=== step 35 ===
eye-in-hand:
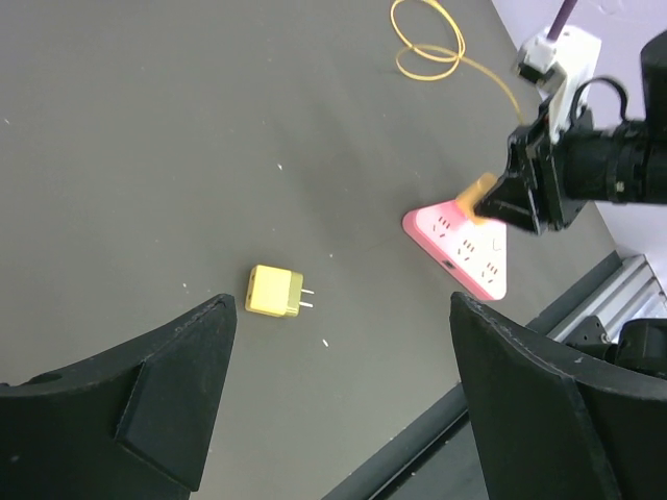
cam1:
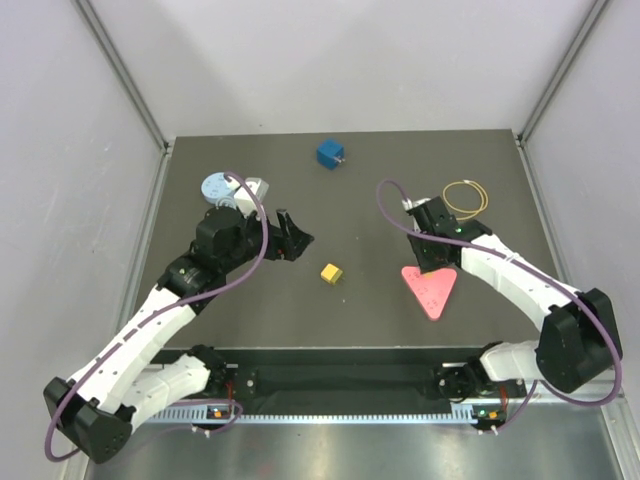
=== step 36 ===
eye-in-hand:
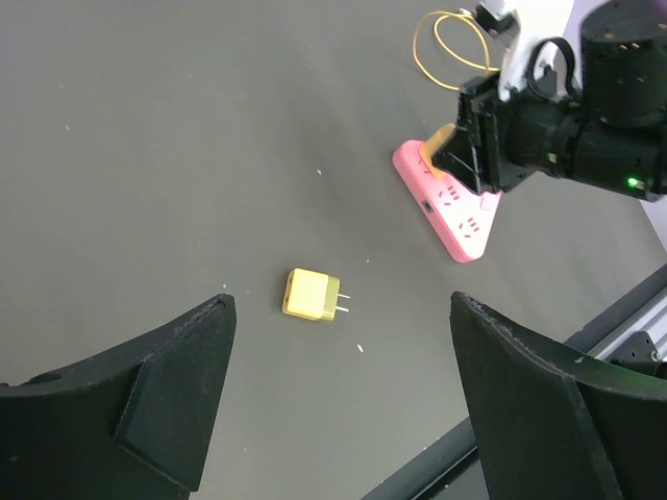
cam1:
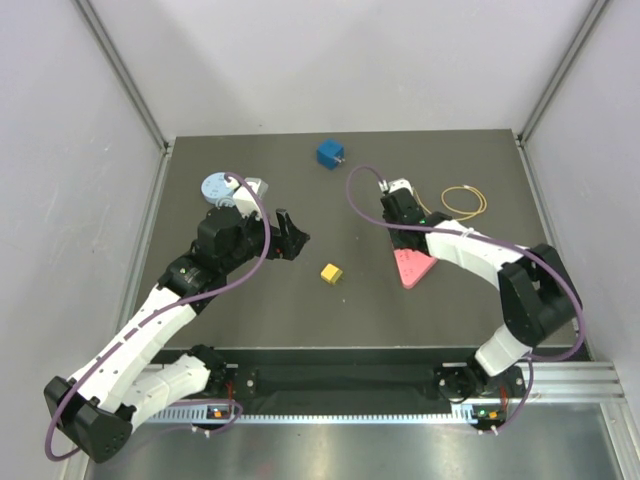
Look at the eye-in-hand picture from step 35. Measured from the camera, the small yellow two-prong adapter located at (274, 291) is 362 mm away.
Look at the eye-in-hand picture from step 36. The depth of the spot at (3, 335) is 293 mm.
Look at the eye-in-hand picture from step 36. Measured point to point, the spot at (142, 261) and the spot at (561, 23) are 369 mm apart.
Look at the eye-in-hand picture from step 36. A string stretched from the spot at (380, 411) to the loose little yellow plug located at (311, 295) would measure 136 mm.
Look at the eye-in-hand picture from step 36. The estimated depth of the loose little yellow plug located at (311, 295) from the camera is 365 mm.
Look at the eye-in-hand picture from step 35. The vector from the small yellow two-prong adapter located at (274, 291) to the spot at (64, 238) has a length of 173 mm.
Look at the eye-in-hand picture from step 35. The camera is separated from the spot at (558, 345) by 95 mm.
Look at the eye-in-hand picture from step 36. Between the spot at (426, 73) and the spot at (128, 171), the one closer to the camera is the spot at (128, 171).
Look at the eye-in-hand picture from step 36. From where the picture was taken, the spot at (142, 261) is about 342 mm away.
